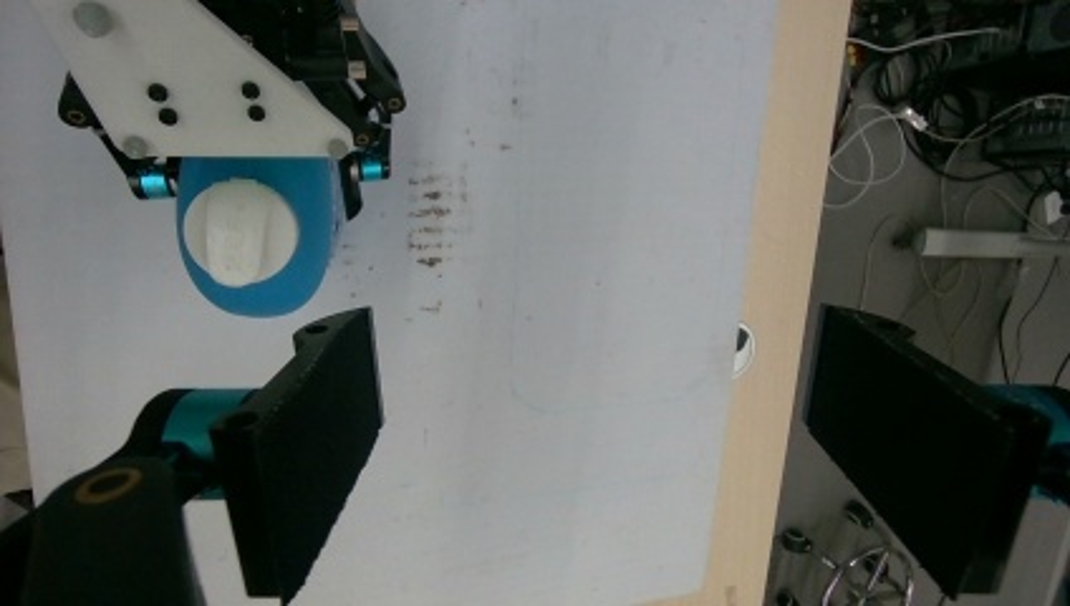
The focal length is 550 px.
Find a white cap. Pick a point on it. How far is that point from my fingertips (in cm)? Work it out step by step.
Where the fingertips would meet: at (577, 334), depth ≈ 11.2 cm
White cap: at (238, 225), depth ≈ 16.7 cm
Ahead = object depth − fingertip depth = 16.7 − 11.2 = 5.5 cm
Right of the fingertips ≈ -9.9 cm
Down from the fingertips ≈ -3.0 cm
Distance = √(ahead² + right² + down²) = √(5.5² + (-9.9)² + (-3.0)²) = 11.7 cm
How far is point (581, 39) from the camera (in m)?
0.385
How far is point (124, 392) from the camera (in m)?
0.341
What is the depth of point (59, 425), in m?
0.333
